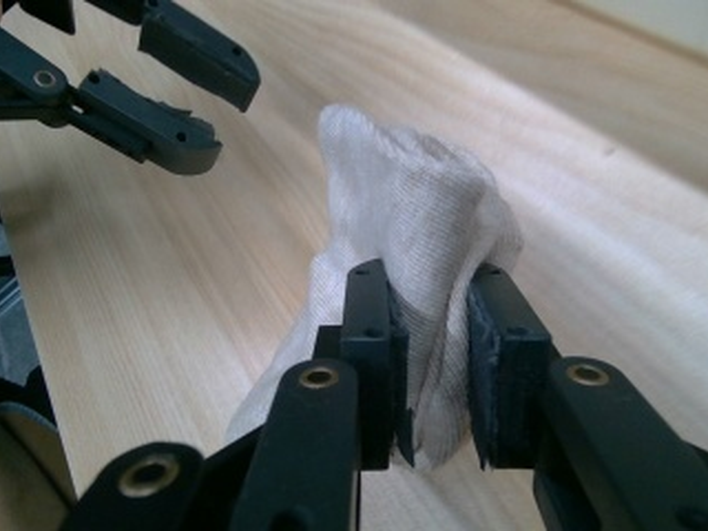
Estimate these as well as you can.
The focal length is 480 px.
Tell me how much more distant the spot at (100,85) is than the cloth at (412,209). I'd say 2 inches.
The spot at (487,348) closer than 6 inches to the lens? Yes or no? yes
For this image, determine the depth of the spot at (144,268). 9 inches, roughly.
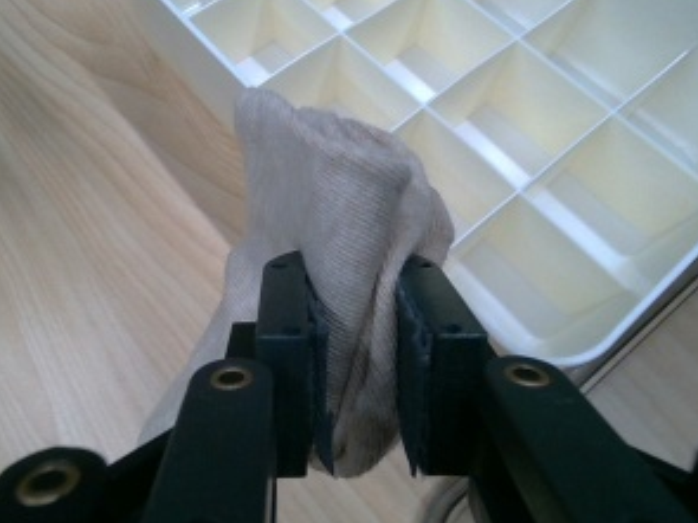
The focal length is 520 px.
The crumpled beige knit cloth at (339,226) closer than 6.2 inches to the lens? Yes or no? yes
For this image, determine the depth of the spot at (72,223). 10 inches, roughly.
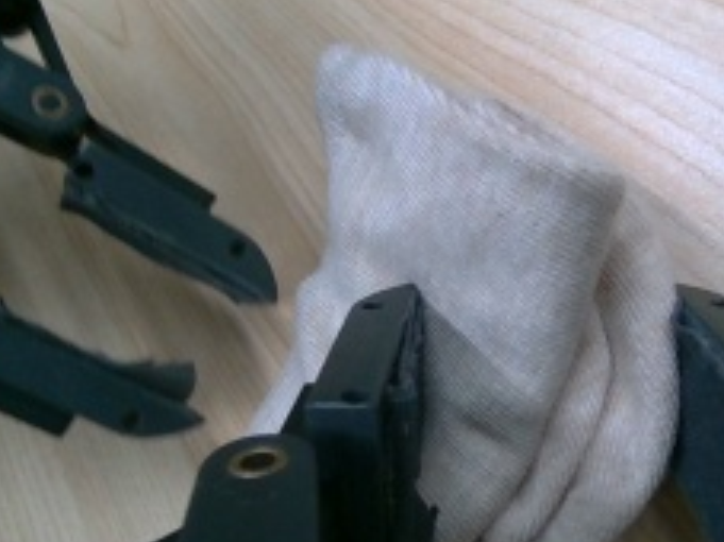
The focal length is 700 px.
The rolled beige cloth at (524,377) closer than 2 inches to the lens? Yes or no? no
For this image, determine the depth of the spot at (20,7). 5 inches, roughly.
